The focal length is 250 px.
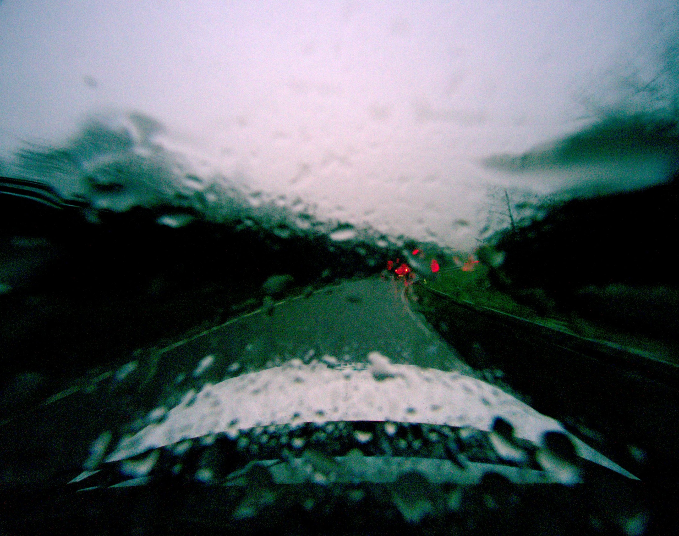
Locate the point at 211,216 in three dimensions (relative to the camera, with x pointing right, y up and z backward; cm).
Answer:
(-1013, 379, -1931)

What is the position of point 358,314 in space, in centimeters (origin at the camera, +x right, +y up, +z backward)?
(43, -144, -775)

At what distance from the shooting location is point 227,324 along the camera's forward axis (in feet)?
20.8

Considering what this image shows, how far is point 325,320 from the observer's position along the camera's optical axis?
22.9ft

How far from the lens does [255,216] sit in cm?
2477

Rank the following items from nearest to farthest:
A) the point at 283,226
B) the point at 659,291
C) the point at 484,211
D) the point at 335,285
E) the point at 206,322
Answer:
the point at 206,322, the point at 659,291, the point at 335,285, the point at 484,211, the point at 283,226

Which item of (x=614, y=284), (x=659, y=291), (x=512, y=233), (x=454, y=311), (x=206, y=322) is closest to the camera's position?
(x=206, y=322)

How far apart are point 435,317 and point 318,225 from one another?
25926 millimetres

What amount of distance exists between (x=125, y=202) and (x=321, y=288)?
12.2 meters

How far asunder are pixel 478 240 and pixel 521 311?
3295cm

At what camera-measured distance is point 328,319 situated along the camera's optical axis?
717cm

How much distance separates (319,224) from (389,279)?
1087 centimetres

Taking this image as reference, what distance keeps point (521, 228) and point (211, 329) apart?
27.9 meters

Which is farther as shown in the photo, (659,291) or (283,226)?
(283,226)

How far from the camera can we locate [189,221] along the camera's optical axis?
1911cm

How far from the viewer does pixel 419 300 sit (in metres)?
10.7

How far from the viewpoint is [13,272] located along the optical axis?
1024 cm

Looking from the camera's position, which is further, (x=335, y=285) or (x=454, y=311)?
(x=335, y=285)

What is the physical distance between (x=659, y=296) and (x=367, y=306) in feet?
31.9

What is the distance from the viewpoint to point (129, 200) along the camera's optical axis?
13.7 m

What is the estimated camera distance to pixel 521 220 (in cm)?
2146

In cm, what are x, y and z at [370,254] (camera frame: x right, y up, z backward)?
(517, 231, -5057)
